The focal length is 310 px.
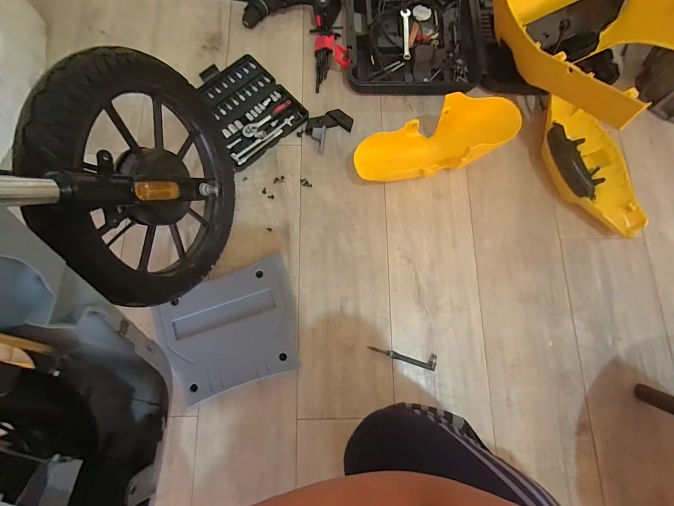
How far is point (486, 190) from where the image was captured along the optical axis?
74.6cm

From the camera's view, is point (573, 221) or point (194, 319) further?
point (573, 221)

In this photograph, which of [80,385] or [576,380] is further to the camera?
[576,380]

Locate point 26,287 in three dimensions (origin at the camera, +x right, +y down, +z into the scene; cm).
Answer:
(-25.2, 2.8, 25.4)

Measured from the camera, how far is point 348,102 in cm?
79.1

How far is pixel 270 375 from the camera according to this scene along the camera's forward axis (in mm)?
645

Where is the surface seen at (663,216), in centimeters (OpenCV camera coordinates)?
(79.1, -8.9, 75.9)

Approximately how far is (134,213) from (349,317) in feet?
1.45

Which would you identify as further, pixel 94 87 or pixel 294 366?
pixel 294 366

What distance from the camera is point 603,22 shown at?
2.367ft

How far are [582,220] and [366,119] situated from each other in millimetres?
569

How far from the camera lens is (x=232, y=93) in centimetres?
78.1

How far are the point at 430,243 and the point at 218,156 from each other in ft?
1.63

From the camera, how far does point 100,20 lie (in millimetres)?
829

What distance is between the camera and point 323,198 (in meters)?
0.74

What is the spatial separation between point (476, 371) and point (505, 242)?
0.30 meters

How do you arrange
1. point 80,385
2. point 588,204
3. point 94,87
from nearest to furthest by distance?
point 94,87 → point 80,385 → point 588,204

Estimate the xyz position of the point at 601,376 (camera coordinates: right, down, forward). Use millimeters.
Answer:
(565, 263, 668)

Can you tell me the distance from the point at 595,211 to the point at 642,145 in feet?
0.98

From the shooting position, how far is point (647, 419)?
0.66 metres

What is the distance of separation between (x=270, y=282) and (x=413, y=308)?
12.54 inches

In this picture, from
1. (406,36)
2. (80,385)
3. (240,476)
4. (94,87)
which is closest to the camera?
(94,87)

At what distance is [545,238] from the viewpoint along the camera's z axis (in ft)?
2.38
